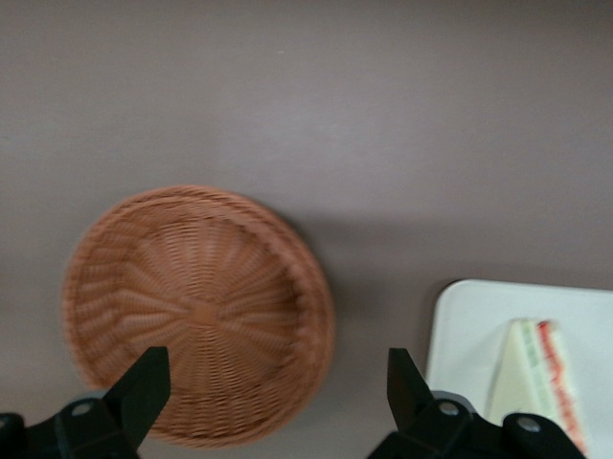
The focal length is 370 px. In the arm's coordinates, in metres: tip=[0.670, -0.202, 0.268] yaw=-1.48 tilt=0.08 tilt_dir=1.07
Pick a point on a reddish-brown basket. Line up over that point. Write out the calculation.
Reddish-brown basket: pixel (196, 310)
Where the gripper would land: (309, 262)
Offset right in the image: about -0.135 m
Offset up in the image: about -0.068 m
Image right, in the arm's axes = (cos(yaw), sin(yaw)) = (cos(-1.48), sin(-1.48)) = (0.091, -0.996)
Image up, in the arm's axes = (-sin(yaw), cos(yaw)) = (0.996, 0.091)
Move = offset right * image right + offset up * image up = -0.135 * (0.091, -0.996) + (-0.068) * (0.996, 0.091) = (-0.080, 0.128) m
Target = tip + move = (0.670, -0.202) + (-0.080, 0.128) = (0.590, -0.074) m
Distance to move = sqrt((-0.080)^2 + 0.128^2) = 0.151 m
Lined up to begin with (within 0.02 m)? 0.151 >= 0.02, so no
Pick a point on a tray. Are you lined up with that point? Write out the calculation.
Tray: pixel (460, 326)
Where the gripper would land: (309, 262)
Offset right in the image: about 0.171 m
Offset up in the image: about -0.088 m
Image right, in the arm's axes = (cos(yaw), sin(yaw)) = (cos(-1.48), sin(-1.48)) = (0.091, -0.996)
Image up, in the arm's axes = (-sin(yaw), cos(yaw)) = (0.996, 0.091)
Move = offset right * image right + offset up * image up = 0.171 * (0.091, -0.996) + (-0.088) * (0.996, 0.091) = (-0.072, -0.178) m
Target = tip + move = (0.670, -0.202) + (-0.072, -0.178) = (0.598, -0.380) m
Distance to move = sqrt((-0.072)^2 + (-0.178)^2) = 0.192 m
Lined up (within 0.02 m)? 0.192 >= 0.02, so no
